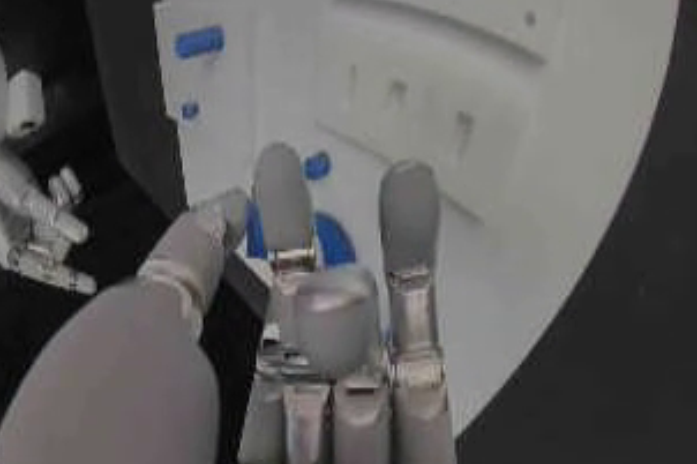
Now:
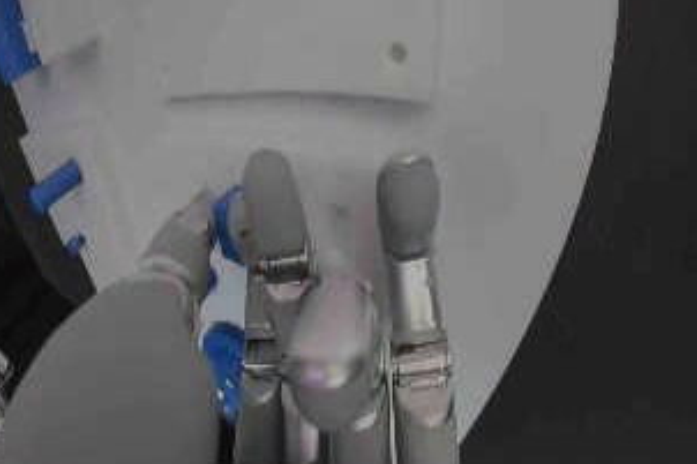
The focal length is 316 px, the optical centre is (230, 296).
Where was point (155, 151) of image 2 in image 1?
[311, 35]
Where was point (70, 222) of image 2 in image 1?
[184, 92]
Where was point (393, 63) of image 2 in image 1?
[525, 25]
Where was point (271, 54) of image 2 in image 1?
out of view
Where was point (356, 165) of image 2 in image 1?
[485, 92]
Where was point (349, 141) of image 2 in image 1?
[483, 73]
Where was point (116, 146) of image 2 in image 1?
[271, 24]
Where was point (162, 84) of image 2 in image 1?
out of view
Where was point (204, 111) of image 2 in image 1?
[369, 14]
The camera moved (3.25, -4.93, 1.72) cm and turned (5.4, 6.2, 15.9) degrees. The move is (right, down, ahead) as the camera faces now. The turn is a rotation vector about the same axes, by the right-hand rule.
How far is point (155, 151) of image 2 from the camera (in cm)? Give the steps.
Match in image 1: (311, 35)
Lens distortion: too large to triangulate
Depth by eye: about 14.2 cm
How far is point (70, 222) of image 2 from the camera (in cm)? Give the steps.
Match in image 1: (184, 92)
Lens distortion: too large to triangulate
Depth by eye: about 23.0 cm
